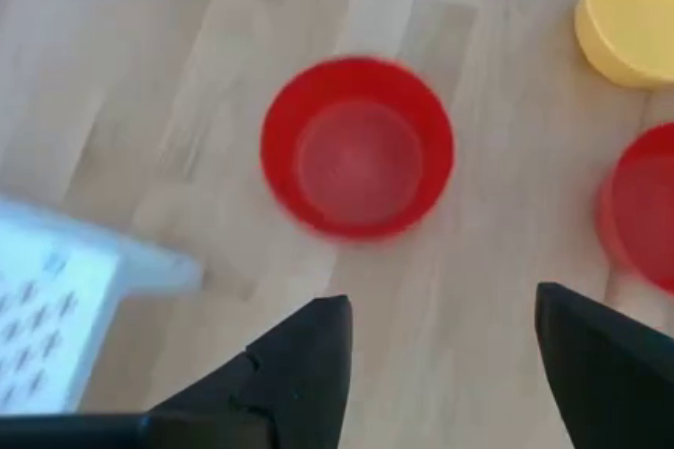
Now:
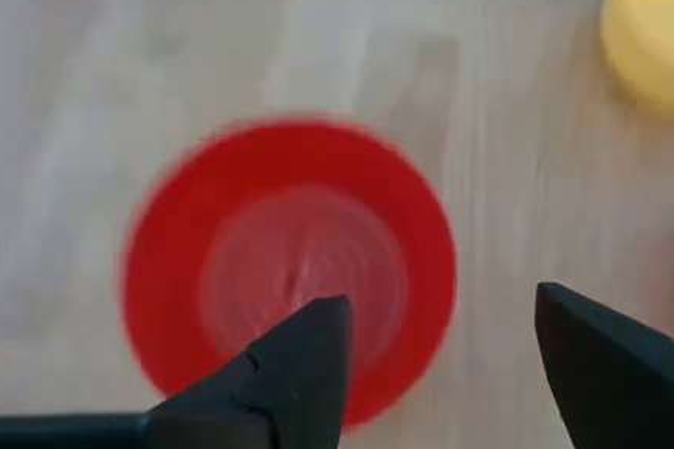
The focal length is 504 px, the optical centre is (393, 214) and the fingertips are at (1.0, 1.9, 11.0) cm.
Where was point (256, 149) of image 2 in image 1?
[336, 74]
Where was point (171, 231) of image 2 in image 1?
[283, 119]
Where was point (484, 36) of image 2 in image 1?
[493, 7]
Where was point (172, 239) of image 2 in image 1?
[283, 123]
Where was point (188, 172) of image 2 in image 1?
[294, 85]
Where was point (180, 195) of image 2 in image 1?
[288, 98]
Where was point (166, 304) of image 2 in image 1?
[278, 160]
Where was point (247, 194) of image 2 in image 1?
[328, 100]
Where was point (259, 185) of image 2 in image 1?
[336, 94]
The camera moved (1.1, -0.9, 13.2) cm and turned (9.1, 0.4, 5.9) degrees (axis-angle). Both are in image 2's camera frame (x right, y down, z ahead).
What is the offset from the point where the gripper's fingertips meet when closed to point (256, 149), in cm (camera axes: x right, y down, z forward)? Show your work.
Match in image 1: (336, 74)
Lens distortion: small
Corrected for the turn = (336, 74) rotated by (-9.1, -0.4, -5.9) degrees = (325, 164)
Parallax in x = 325 - 256 = 69 px
Pixels from centre = 325 - 393 = -68 px
Depth = (focal length × move right - pixels from centre × move ahead) / parallax = (504 × 1.1 - (-68) × 13.2) / 69 = (554.4 - (-897.6)) / 69 = 1452 / 69 = 21.0 cm
Right of the camera = (x - centre x) × depth / focal length = (256 - 393) × 21.0 / 504 = -5.7 cm
Down from the camera = (y - centre y) × depth / focal length = (149 - 214) × 21.0 / 504 = -2.7 cm
Offset = (right, down, depth) - fingertips = (-5.7, -2.7, 21.0) - (1.0, 1.9, 11.0) = (-6.7, -4.6, 10.0) cm
Would closing now pinch that exact spot? no
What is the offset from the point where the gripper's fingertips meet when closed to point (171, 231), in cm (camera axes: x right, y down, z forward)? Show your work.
Match in image 1: (283, 119)
Lens distortion: small
Corrected for the turn = (283, 119) rotated by (-9.1, -0.4, -5.9) degrees = (276, 212)
Parallax in x = 276 - 171 = 105 px
Pixels from centre = 276 - 393 = -117 px
Depth = (focal length × move right - pixels from centre × move ahead) / parallax = (504 × 1.1 - (-117) × 13.2) / 105 = (554.4 - (-1544.4)) / 105 = 2098.8 / 105 = 20.0 cm
Right of the camera = (x - centre x) × depth / focal length = (171 - 393) × 20.0 / 504 = -8.8 cm
Down from the camera = (y - centre y) × depth / focal length = (231 - 214) × 20.0 / 504 = 0.7 cm
Offset = (right, down, depth) - fingertips = (-8.8, 0.7, 20.0) - (1.0, 1.9, 11.0) = (-9.8, -1.2, 9.0) cm
Would closing now pinch that exact spot? no
